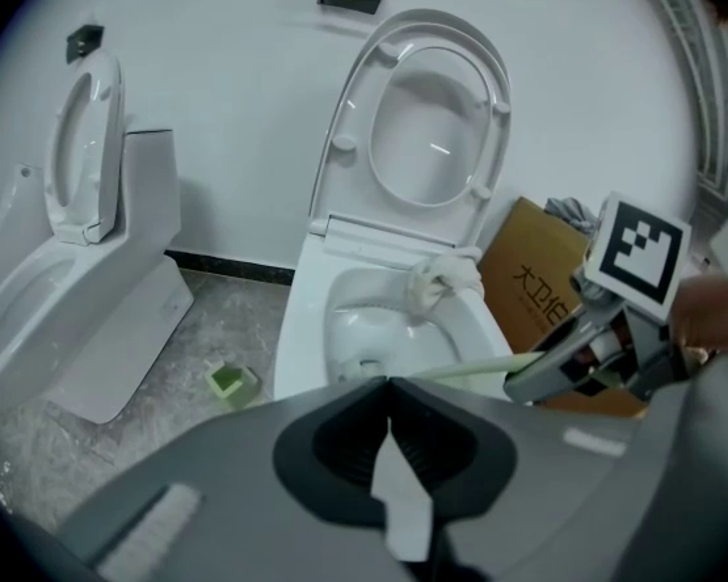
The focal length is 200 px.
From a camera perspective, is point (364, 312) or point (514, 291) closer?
point (364, 312)

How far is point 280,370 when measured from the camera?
0.186 m

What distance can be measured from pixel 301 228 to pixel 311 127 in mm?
337

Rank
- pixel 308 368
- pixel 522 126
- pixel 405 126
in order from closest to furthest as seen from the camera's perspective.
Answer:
1. pixel 308 368
2. pixel 405 126
3. pixel 522 126

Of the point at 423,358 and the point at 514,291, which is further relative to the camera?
the point at 514,291

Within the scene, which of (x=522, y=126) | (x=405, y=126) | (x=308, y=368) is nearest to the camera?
(x=308, y=368)

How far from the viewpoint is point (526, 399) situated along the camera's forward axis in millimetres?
127

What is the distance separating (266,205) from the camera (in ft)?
2.034

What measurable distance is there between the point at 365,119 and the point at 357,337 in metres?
0.438

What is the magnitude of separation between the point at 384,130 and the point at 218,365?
677 millimetres

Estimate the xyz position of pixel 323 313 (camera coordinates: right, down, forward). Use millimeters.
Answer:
(-53, 30, 257)

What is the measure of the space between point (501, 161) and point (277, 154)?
0.618 m

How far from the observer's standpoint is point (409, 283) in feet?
1.192

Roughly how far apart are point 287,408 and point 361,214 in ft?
1.230

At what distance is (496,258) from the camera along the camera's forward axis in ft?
2.349

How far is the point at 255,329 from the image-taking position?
66.0 centimetres

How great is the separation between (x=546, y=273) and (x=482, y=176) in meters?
0.411

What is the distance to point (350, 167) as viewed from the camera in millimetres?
326

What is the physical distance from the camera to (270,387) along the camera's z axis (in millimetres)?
534

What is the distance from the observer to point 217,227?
65.5 centimetres

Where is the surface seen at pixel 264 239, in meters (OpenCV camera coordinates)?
(-0.381, -0.192, 0.705)

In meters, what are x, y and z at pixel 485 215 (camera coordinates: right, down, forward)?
(0.276, -0.171, 0.382)

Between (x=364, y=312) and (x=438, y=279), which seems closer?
(x=438, y=279)
